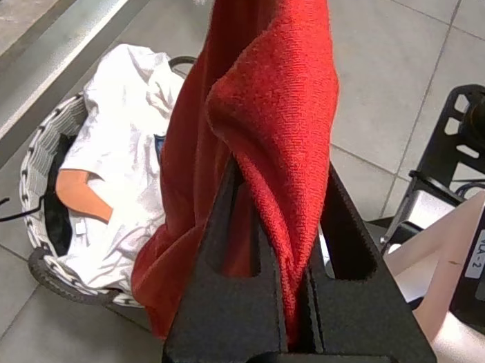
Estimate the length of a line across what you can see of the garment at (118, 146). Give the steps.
True span ≈ 40.9 cm
Opposite edges: (99, 288), (132, 46)
Span in pixels = sqrt((132 - 99)^2 + (288 - 46)^2) = 244 px
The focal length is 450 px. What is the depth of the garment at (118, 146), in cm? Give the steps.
Depth = focal length * true span / span in pixels = 450 * 40.9 / 244 = 75.4 cm
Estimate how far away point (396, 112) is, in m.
1.26
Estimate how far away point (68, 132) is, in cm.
77.5
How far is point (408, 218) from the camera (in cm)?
58.5
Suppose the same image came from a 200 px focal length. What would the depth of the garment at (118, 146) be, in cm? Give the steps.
Depth = focal length * true span / span in pixels = 200 * 40.9 / 244 = 33.5 cm
